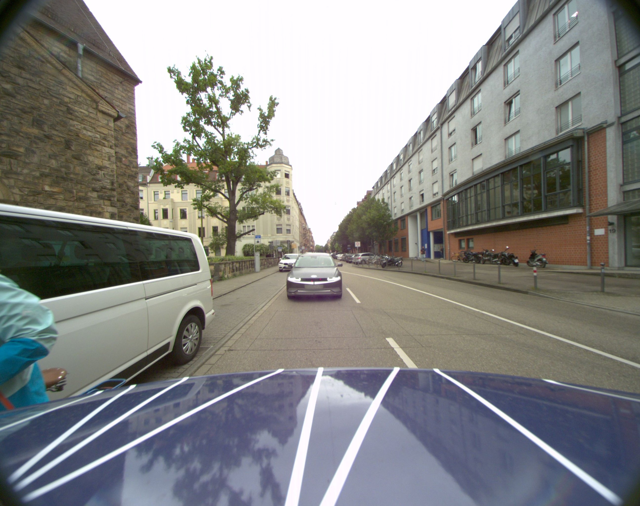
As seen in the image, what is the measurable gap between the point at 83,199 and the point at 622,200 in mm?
22559

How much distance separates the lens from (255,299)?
27.8ft

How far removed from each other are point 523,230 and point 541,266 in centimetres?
330

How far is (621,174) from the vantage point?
10714mm

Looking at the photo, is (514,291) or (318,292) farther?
(514,291)

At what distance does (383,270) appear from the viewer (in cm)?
2043

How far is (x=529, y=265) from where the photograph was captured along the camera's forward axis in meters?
14.7

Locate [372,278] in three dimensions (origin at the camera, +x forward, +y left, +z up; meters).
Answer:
(14.82, -3.41, -1.49)

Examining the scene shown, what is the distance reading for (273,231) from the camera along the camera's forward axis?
42489 mm

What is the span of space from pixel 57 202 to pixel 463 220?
25.6m

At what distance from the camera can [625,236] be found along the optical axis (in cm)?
1076

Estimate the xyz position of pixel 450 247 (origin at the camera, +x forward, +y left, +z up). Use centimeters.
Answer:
(2453, -1414, 89)

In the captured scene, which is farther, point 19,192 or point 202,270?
point 19,192

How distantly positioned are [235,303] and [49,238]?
6.32 meters

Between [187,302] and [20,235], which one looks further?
[187,302]

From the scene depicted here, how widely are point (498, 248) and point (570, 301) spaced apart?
503 inches

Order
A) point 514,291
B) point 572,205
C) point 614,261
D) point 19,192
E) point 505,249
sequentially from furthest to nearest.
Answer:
point 505,249
point 572,205
point 614,261
point 514,291
point 19,192

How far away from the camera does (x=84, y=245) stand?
2.02 m

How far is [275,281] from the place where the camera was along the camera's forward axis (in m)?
13.6

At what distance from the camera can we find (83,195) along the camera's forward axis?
752cm

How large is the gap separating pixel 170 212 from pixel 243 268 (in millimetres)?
35043

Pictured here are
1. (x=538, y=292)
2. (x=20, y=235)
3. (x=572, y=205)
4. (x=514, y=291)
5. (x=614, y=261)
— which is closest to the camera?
(x=20, y=235)

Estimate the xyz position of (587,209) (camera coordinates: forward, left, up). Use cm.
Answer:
(1179, -1398, 239)
